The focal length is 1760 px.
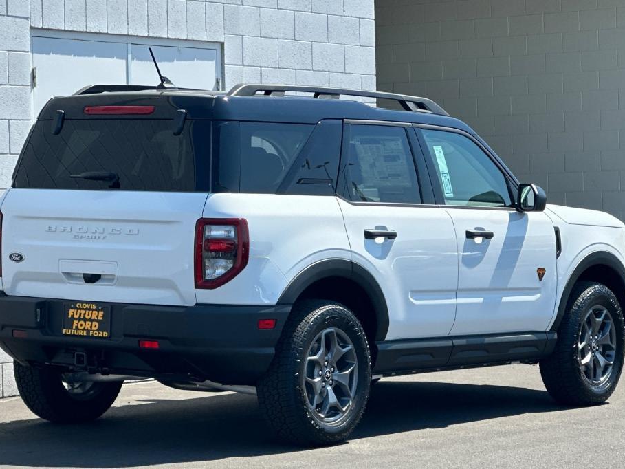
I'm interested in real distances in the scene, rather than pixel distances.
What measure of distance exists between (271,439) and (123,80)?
489cm

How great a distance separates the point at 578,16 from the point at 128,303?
13.1 metres

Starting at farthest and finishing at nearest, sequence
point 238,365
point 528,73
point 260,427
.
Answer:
point 528,73, point 260,427, point 238,365

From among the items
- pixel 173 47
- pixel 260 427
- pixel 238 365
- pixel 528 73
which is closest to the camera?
pixel 238 365

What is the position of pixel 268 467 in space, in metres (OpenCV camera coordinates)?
(-0.23, 1.22, 9.22)

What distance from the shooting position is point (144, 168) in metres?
9.80

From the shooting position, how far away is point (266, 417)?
9787 millimetres

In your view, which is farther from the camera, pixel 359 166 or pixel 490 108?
pixel 490 108

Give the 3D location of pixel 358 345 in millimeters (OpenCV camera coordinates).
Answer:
(269, 649, 10258)

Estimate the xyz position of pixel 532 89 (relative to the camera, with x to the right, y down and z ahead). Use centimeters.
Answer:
(274, -180, 2187)

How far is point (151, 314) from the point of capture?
31.0 ft

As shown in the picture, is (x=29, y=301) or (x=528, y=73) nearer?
(x=29, y=301)

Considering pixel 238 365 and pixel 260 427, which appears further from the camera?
pixel 260 427

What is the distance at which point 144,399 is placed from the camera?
1335 centimetres

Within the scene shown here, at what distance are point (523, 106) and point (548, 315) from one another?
10096 mm

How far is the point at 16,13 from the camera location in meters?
13.5

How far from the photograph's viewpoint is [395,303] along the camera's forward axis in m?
10.6

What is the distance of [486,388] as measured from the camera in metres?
14.1

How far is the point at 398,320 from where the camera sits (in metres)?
10.7

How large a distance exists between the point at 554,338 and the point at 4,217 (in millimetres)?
4074

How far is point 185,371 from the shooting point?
9656mm

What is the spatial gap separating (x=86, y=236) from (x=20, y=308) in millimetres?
617

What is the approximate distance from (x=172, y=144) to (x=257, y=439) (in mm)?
1996
